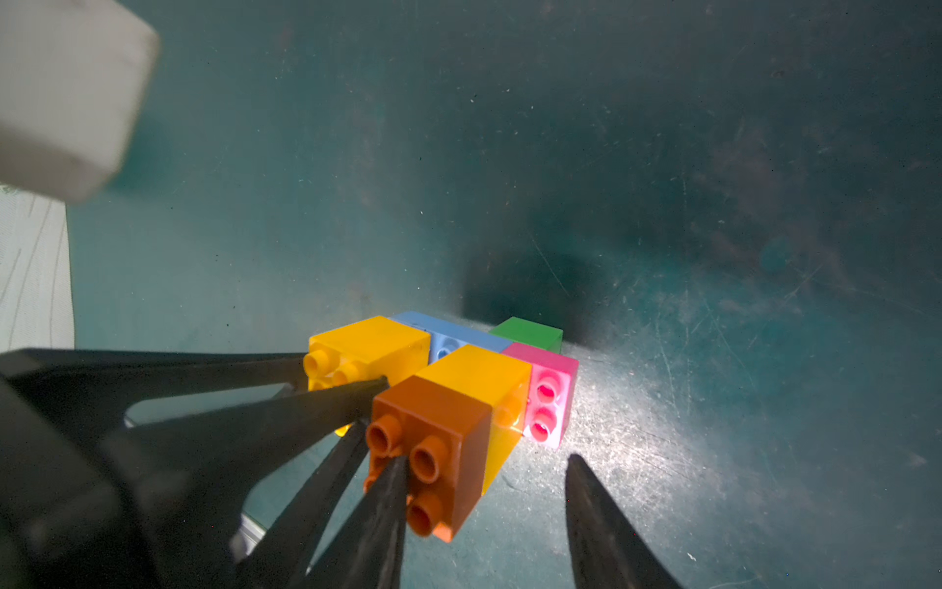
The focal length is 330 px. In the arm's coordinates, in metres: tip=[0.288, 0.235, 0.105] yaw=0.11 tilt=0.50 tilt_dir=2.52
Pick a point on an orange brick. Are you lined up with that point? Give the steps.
Orange brick: at (432, 433)
Spot straight below the gripper: (478, 478)
Offset right in the image ≈ -0.006 m
Offset up in the image ≈ 0.018 m
Image right, in the arm's axes = (cos(yaw), sin(yaw)) = (cos(0.11), sin(0.11)) = (0.994, 0.110)
Image up, in the arm's axes = (-sin(yaw), cos(yaw)) = (-0.110, 0.994)
Move = offset right · image right + offset up · image up = -0.006 · (0.994, 0.110) + 0.018 · (-0.110, 0.994) = (-0.008, 0.017) m
New position = tip + move = (0.288, 0.235) + (-0.008, 0.017) = (0.280, 0.252) m
Distance to move = √((-0.008)² + 0.017²) = 0.019 m
Lined up (within 0.02 m)? 0.019 < 0.02, so yes
